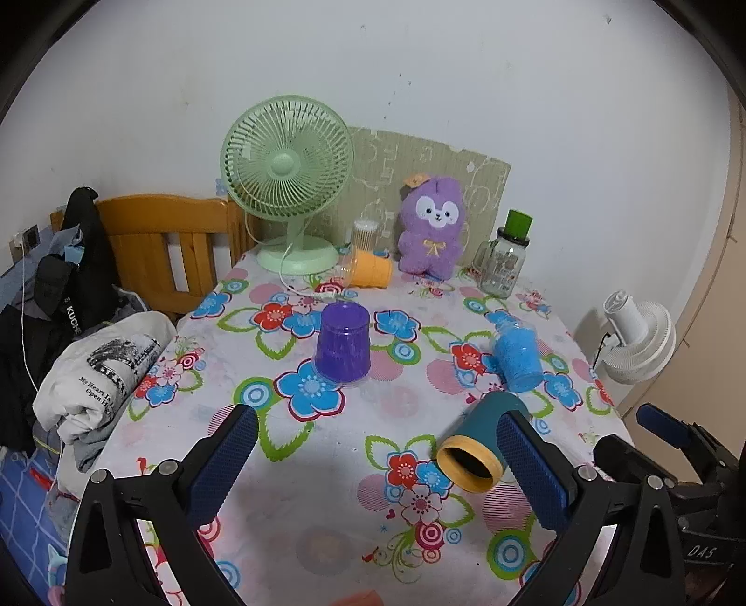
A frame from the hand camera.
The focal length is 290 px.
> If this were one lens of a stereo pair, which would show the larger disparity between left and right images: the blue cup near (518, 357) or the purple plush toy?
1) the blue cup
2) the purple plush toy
1
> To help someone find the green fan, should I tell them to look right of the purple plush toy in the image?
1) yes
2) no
2
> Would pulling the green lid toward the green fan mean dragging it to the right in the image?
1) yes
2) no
2
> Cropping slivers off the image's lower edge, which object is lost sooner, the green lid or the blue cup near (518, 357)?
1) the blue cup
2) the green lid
1
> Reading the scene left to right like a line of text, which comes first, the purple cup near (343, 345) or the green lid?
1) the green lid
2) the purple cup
2
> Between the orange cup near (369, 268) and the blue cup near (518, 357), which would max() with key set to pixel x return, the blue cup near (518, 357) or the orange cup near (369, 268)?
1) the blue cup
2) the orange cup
1
